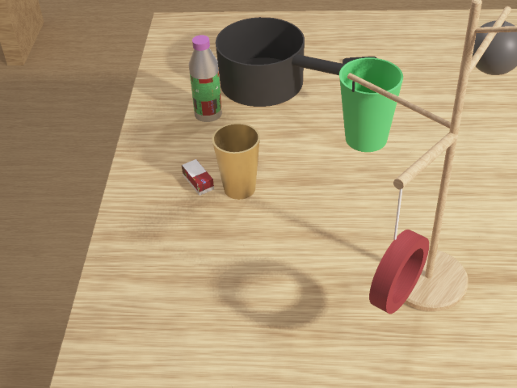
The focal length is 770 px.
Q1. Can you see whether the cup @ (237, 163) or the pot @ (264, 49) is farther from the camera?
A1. the pot

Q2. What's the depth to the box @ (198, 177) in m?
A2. about 1.29 m

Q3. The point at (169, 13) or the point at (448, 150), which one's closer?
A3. the point at (448, 150)

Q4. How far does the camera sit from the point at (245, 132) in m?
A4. about 1.26 m

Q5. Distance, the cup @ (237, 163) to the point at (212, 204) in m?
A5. about 0.10 m

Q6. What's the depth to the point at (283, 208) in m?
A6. about 1.26 m

